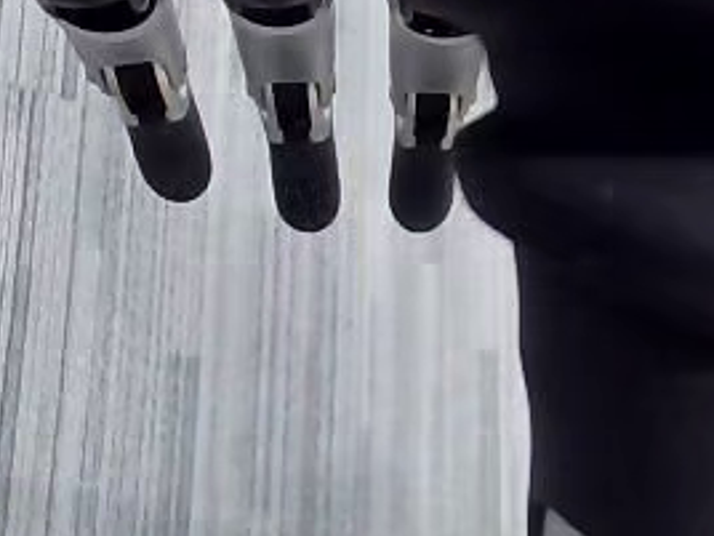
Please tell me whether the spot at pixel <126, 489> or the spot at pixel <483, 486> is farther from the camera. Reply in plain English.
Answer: It would be the spot at pixel <483, 486>.
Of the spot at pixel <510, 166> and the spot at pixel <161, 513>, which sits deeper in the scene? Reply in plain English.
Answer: My answer is the spot at pixel <161, 513>.
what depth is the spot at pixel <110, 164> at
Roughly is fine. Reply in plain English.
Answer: 614 millimetres, roughly.
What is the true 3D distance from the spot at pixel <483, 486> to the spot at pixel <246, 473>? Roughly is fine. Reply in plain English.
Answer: They're about 219 millimetres apart.
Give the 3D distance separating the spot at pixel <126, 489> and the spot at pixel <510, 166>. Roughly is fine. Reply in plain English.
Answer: approx 551 millimetres
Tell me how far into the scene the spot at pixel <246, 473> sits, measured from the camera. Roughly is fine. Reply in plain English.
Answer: It's 611 millimetres away.
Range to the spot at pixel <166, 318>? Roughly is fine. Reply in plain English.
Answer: About 609 millimetres.
